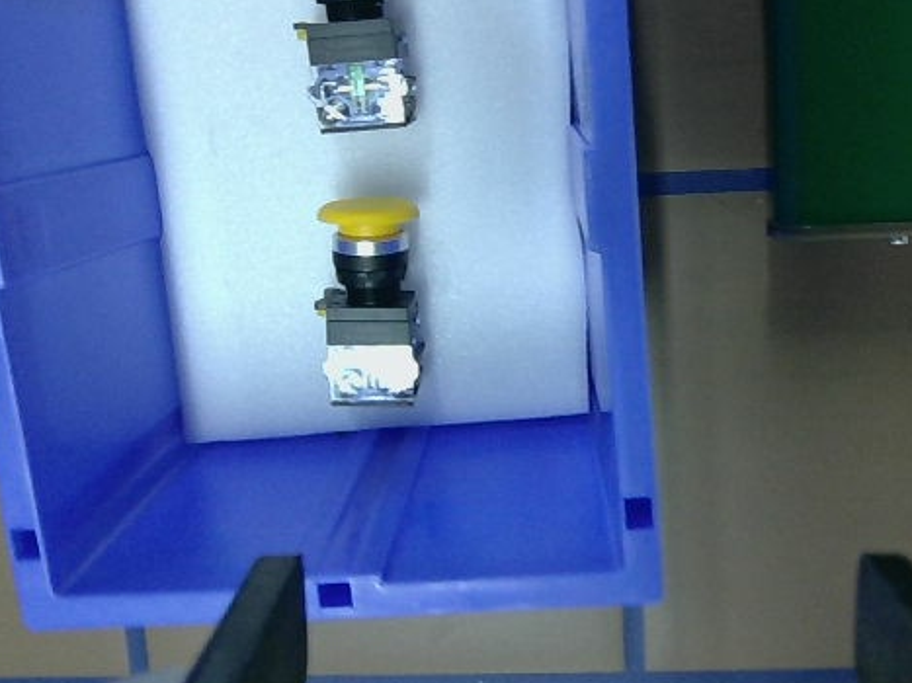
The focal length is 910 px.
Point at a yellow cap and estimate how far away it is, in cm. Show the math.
Pixel: (368, 219)
Edges: (319, 218), (416, 218)
Apparent size = 416 − 319 = 97 px
True size ≈ 3.6 cm
Depth = focal length × true size / apparent size = 910 × 3.6 / 97 = 33.8 cm
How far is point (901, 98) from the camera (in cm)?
31.8
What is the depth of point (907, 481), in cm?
41.6
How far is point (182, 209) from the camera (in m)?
0.367
